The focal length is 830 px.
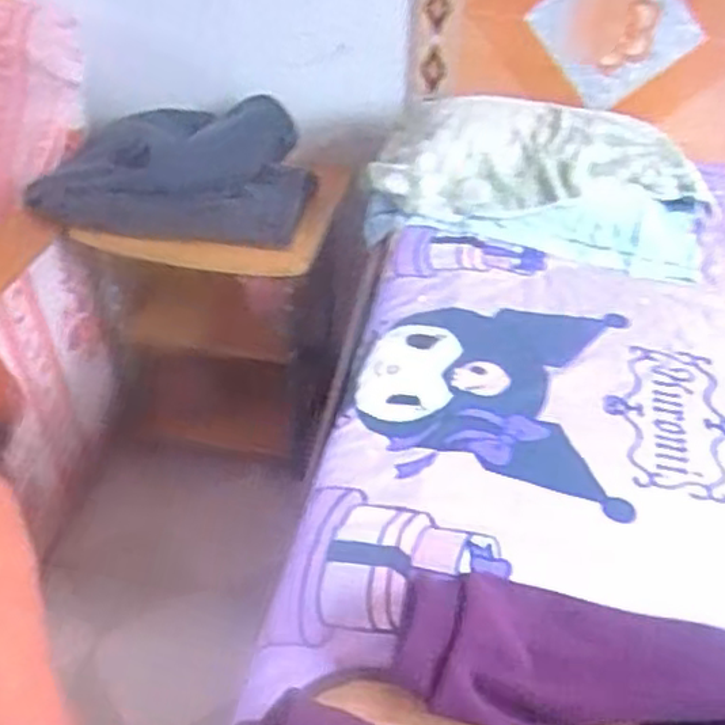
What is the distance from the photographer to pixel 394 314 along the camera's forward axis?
1.065m

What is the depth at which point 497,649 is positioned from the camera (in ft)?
2.081

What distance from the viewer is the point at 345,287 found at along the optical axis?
4.651 feet

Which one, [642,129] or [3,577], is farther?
[642,129]

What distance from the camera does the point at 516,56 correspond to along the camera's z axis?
131.7 cm

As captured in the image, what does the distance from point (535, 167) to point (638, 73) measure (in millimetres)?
274

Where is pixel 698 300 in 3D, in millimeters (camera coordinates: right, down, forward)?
(454, -84, 1098)

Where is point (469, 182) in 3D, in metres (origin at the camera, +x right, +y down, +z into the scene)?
(0.158, -0.264, 1.230)

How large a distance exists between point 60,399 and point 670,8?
3.744 feet

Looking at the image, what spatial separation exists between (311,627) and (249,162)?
939 millimetres

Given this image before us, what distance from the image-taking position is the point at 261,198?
1.374m

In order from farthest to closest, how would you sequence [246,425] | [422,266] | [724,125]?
[246,425] > [724,125] > [422,266]

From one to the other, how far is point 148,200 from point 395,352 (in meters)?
0.598

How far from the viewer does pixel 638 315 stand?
1.070 metres

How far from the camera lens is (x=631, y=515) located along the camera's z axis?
0.822m

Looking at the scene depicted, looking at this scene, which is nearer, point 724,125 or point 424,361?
point 424,361

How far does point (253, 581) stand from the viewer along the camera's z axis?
156.8 cm

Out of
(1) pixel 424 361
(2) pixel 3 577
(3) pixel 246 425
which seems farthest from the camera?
(3) pixel 246 425

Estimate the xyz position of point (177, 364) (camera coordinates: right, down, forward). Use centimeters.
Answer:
(-35.1, 0.5, 161.0)

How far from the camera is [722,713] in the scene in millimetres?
577

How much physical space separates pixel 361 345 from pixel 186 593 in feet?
2.486

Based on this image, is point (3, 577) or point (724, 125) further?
point (724, 125)

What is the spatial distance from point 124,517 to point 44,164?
2.172 ft
